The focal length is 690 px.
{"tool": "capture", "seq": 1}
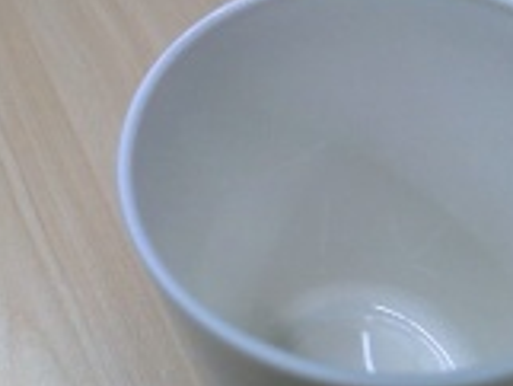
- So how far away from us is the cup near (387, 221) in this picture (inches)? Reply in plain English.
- Somewhere near 6.2 in.
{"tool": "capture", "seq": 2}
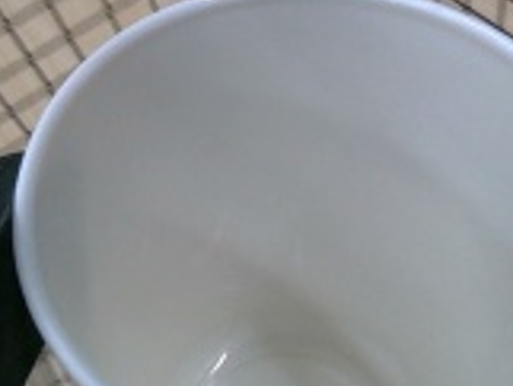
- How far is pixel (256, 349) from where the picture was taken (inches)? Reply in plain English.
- The depth is 5.7 in.
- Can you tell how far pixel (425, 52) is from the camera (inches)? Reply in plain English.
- Looks like 3.5 in.
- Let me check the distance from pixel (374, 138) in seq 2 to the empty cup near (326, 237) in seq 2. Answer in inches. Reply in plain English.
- Close to 1.1 in.
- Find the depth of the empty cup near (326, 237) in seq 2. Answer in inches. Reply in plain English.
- Around 4.9 in.
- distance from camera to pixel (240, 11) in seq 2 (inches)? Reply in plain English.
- The camera is 3.5 in from pixel (240, 11) in seq 2.
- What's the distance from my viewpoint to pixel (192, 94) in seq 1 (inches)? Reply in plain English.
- Its depth is about 4.5 in.
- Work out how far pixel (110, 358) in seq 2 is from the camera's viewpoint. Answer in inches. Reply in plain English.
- About 3.8 in.
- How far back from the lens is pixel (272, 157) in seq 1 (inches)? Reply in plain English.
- Looks like 5.4 in.
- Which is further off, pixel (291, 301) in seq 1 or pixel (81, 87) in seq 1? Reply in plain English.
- Pixel (81, 87) in seq 1, it's more distant.
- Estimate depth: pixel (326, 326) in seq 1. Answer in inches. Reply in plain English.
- Close to 6.8 in.
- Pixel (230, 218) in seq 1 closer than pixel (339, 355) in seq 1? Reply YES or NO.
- YES.
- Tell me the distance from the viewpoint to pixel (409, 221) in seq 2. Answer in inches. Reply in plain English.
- I'd estimate 4.4 in.
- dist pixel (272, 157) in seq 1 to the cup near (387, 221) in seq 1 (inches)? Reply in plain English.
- Looks like 1.4 in.
